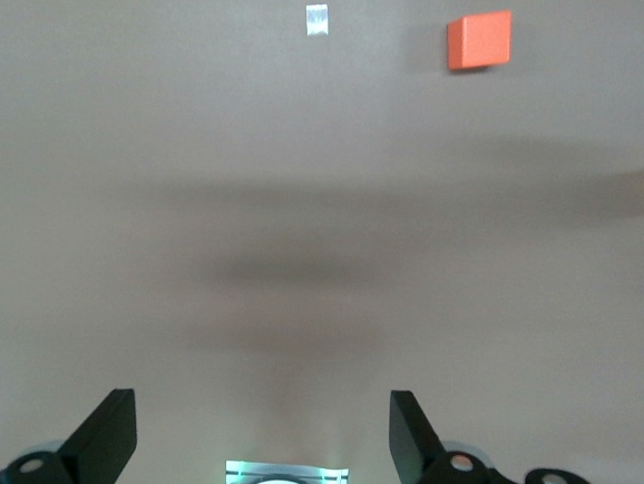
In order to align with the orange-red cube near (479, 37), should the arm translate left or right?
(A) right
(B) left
A

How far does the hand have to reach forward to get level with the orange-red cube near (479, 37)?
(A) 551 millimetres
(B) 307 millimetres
B

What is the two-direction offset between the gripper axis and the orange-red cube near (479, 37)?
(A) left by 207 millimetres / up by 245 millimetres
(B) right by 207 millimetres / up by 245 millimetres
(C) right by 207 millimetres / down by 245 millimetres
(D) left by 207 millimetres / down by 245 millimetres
B

